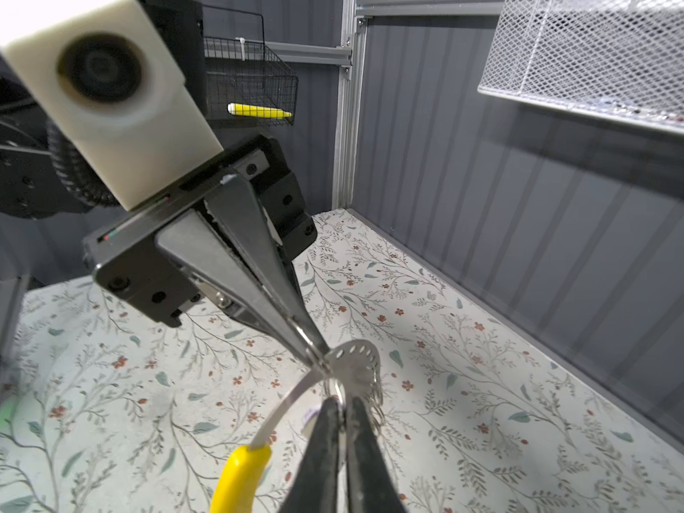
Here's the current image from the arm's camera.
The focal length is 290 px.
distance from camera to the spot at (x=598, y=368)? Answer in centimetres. Roughly 47.1 cm
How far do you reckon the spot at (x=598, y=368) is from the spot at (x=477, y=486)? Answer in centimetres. Roughly 30.6 cm
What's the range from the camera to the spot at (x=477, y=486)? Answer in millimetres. Roughly 337 mm
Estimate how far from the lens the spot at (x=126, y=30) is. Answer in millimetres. Roughly 77 mm
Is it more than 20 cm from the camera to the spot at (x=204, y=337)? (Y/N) Y
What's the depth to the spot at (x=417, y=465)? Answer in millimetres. Roughly 350 mm
